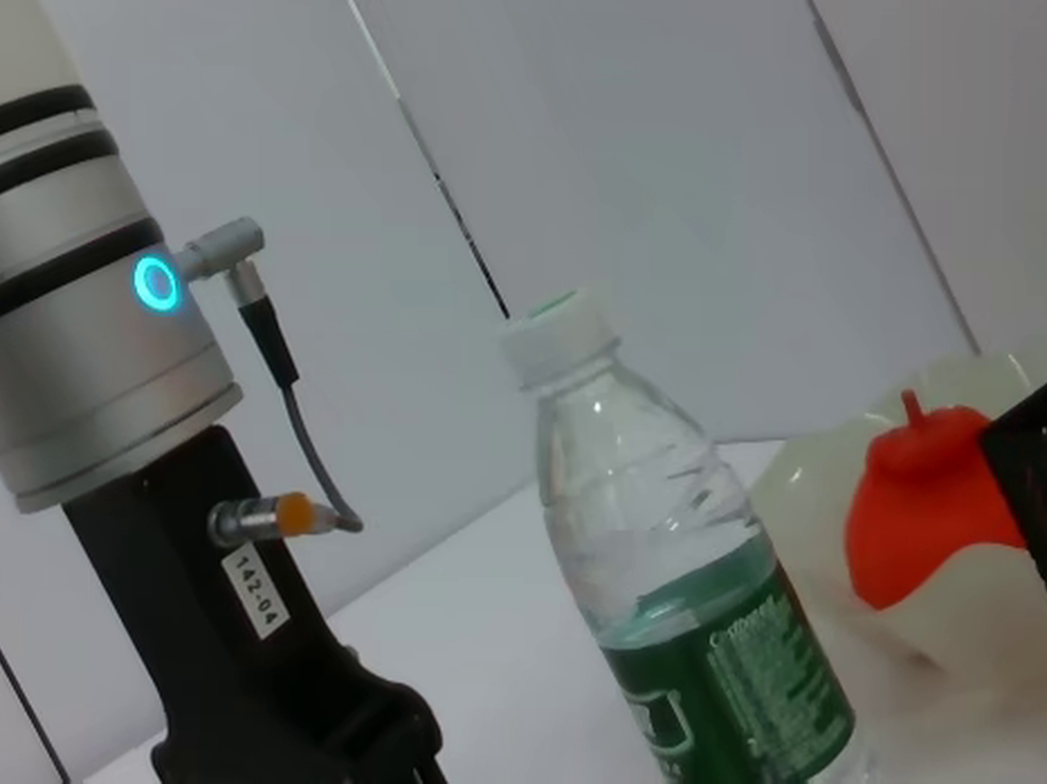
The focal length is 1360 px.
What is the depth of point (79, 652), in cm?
84.2
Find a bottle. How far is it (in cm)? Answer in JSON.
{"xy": [684, 594], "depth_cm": 38.0}
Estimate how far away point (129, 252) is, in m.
0.352
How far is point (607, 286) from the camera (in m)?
0.879
